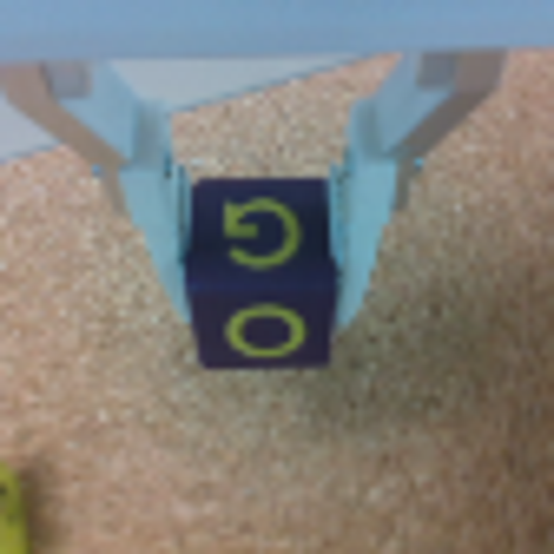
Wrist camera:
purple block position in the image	(260,273)
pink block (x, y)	Pink block not found.
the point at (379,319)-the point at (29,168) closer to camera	point at (379,319)
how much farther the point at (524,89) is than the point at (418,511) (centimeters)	10.6
